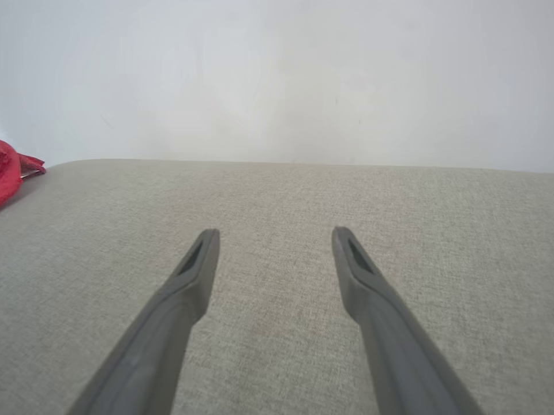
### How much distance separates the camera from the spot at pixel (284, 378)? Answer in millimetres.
I'd estimate 114mm.

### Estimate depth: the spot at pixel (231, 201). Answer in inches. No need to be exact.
The spot at pixel (231, 201) sits about 10in away.

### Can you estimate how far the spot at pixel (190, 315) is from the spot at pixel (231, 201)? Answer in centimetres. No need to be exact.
That's roughly 19cm.

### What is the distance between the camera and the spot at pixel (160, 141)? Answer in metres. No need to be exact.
0.64m or so.

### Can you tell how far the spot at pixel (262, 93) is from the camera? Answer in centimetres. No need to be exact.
Depth: 49cm.

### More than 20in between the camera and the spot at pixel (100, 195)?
No.

